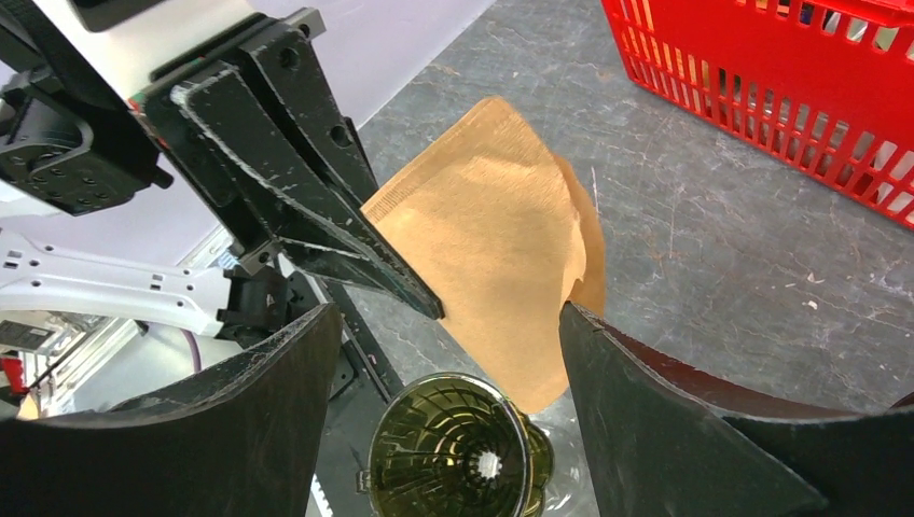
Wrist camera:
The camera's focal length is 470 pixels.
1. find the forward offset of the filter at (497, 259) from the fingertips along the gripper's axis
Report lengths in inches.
1.1
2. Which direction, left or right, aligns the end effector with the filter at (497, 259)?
right
